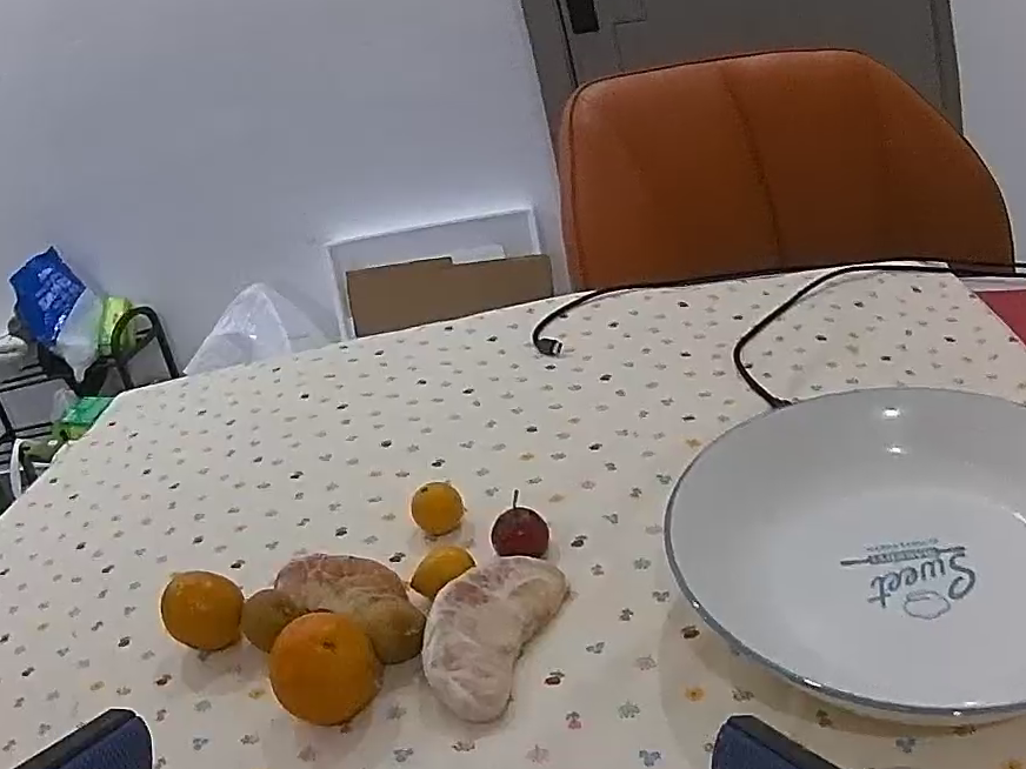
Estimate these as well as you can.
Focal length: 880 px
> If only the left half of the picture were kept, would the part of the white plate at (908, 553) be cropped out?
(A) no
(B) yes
B
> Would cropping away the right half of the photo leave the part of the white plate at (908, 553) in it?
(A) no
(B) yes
A
